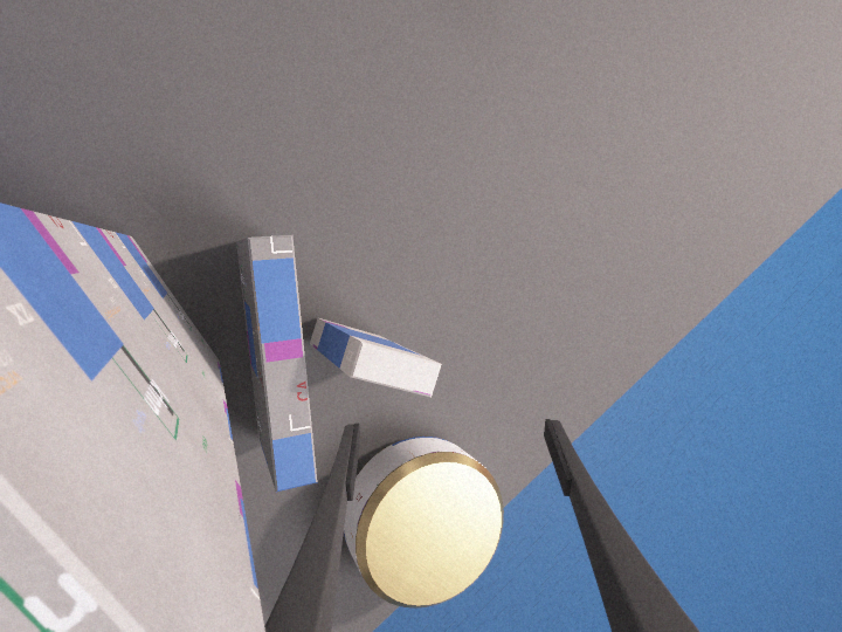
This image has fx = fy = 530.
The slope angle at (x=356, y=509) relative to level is 90 degrees.
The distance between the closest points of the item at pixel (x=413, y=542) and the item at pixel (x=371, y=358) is 48mm.
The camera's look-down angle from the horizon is 67 degrees.
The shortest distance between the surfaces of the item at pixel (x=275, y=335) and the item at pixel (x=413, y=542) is 44mm.
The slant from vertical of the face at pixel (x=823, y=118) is 90 degrees.
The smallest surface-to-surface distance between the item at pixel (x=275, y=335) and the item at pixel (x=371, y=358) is 14mm.
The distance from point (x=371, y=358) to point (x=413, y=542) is 122mm.
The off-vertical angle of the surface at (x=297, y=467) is 90 degrees.
